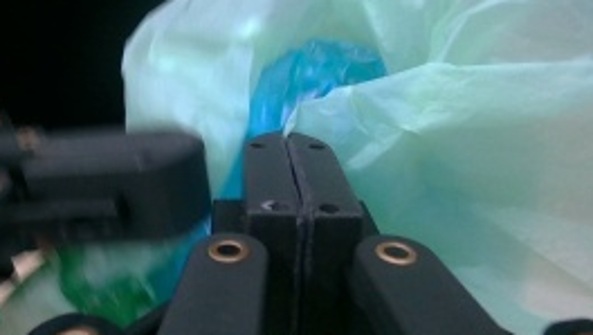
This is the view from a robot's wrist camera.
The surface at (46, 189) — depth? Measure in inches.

4.2 inches

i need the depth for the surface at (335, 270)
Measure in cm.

8.4 centimetres

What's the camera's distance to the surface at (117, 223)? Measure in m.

0.112 metres

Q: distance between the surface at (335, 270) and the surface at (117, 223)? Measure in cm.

5.6 centimetres

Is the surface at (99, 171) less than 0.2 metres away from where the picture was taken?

yes

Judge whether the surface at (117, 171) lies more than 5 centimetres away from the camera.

yes

